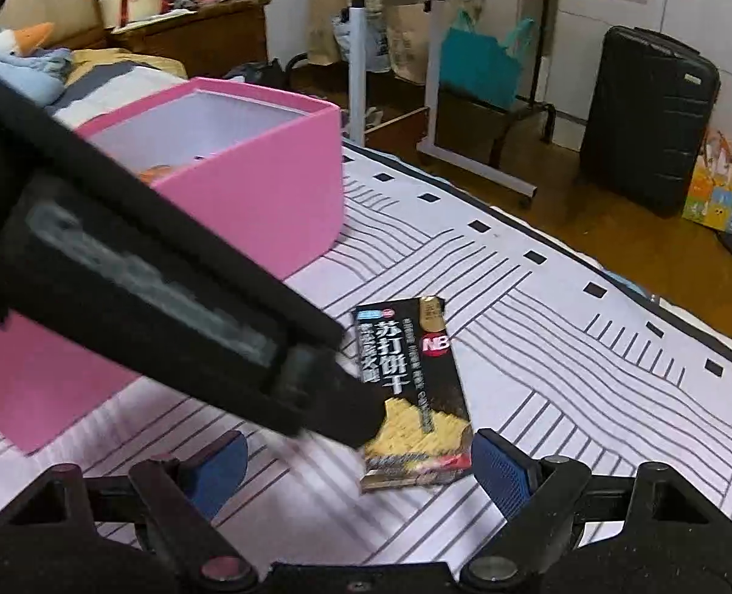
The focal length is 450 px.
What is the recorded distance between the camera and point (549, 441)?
0.224 meters

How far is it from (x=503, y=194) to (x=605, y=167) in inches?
14.97

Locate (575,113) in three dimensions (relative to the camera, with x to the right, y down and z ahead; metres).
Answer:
(0.732, -0.660, 1.380)

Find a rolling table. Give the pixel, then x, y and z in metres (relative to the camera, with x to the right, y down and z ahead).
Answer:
(434, 66), at (0.190, -0.648, 1.140)

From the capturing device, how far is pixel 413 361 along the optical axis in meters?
0.248

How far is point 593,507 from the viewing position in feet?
0.257

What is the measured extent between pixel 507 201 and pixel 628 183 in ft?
1.439

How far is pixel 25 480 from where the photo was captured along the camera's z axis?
0.199m

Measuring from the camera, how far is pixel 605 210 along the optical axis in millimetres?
1219

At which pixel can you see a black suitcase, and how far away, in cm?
(647,121), 106.4 cm

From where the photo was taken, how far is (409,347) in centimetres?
25.5

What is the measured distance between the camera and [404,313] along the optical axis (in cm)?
27.5

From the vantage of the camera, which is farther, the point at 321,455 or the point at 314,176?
the point at 314,176

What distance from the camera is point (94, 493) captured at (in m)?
0.077

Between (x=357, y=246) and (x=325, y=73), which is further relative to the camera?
(x=325, y=73)

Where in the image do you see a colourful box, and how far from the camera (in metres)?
(720, 200), 1.113 metres

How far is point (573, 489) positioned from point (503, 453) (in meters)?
0.034

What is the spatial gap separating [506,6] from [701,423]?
1.653 metres

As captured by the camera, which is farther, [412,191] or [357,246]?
[412,191]

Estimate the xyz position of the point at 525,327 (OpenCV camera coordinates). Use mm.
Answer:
(106, 19, 289)
